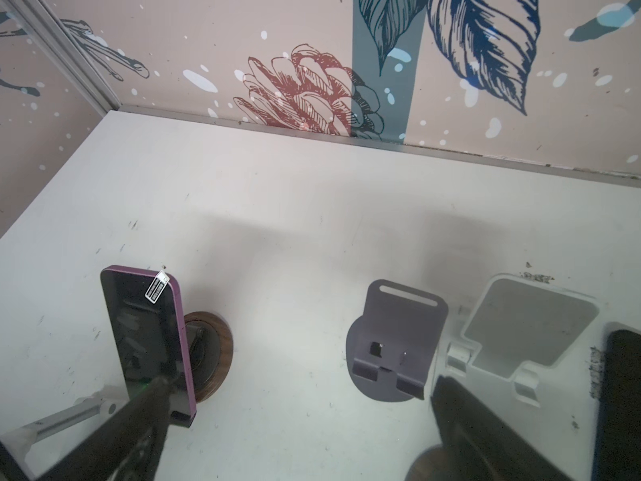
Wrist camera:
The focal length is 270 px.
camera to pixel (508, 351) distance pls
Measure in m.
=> 0.222
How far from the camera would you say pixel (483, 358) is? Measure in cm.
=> 23.4
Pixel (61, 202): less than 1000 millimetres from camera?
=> Yes
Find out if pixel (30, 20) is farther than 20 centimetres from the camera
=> Yes
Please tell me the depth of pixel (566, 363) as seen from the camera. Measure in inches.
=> 10.9
